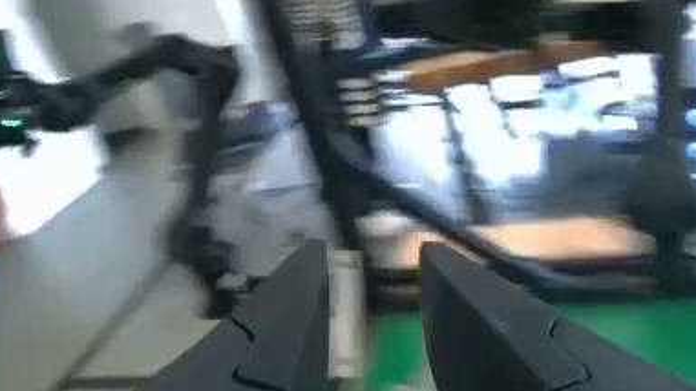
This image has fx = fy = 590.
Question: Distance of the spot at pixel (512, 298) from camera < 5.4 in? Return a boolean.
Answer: True

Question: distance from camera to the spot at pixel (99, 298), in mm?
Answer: 2599 mm from the camera.

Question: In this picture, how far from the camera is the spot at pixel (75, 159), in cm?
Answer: Close to 373.8 cm.

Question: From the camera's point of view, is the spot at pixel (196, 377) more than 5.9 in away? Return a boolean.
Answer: False

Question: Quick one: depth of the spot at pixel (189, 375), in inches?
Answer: I'd say 2.5 in.

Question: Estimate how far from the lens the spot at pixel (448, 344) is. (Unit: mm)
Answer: Its depth is about 93 mm.

